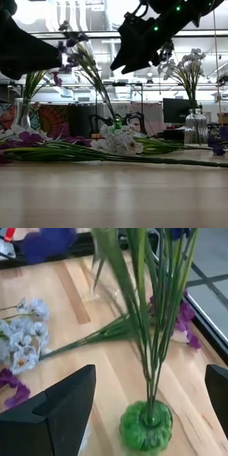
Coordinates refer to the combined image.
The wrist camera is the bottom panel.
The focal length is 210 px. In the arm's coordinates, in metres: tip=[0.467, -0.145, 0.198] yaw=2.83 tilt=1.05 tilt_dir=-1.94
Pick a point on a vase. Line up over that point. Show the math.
Vase: at (146, 427)
Spot straight below the gripper: (131, 444)
Error right in the picture ≈ 0.014 m
Error up in the picture ≈ 0.013 m
Picture right, in the arm's axes = (cos(yaw), sin(yaw)) = (cos(2.83), sin(2.83)) = (-0.952, 0.307)
Picture up, in the arm's axes = (-sin(yaw), cos(yaw)) = (-0.307, -0.952)
Move = error right * picture right + error up * picture up = 0.014 * (-0.952, 0.307) + 0.013 * (-0.307, -0.952) = (-0.017, -0.008) m
New position = tip + move = (0.467, -0.145) + (-0.017, -0.008) = (0.450, -0.153) m
Length of the move = sqrt((-0.017)^2 + (-0.008)^2) = 0.019 m
Lined up before moving (within 0.02 m)? 0.019 < 0.02, so yes
